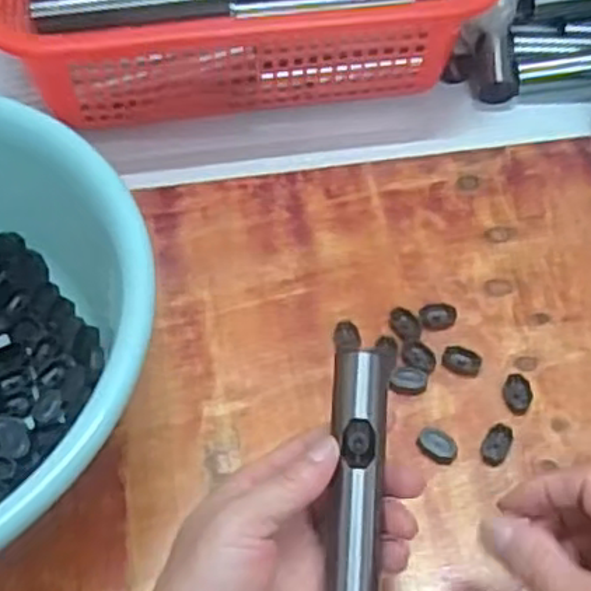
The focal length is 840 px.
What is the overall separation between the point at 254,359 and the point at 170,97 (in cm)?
20.9

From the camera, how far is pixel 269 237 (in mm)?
535

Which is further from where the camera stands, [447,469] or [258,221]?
[258,221]

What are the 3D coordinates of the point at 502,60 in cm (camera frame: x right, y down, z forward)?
(15.0, -16.8, 62.6)

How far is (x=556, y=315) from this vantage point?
19.66 inches

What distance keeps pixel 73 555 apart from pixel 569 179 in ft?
1.29

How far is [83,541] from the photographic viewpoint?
40.8 cm

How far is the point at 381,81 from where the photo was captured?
0.61 meters

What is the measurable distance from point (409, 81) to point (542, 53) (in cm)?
11.8

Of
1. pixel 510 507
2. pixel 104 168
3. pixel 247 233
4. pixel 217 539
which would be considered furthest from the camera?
pixel 247 233

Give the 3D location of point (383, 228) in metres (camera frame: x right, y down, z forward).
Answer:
(0.056, -0.041, 0.540)

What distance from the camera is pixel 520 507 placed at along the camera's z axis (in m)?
0.39

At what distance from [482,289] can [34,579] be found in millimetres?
304

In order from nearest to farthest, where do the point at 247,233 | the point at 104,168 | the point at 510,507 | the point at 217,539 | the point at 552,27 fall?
the point at 217,539 → the point at 510,507 → the point at 104,168 → the point at 247,233 → the point at 552,27

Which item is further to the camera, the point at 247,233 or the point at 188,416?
the point at 247,233

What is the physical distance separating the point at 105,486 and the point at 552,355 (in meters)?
0.26

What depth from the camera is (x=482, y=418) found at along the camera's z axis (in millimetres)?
455

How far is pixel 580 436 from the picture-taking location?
448 mm

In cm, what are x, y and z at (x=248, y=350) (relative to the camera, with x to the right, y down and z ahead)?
(-2.7, 3.3, 48.2)

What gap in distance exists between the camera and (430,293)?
0.51m

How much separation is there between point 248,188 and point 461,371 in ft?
0.62

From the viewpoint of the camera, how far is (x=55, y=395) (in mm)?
451

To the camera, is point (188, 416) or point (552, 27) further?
point (552, 27)
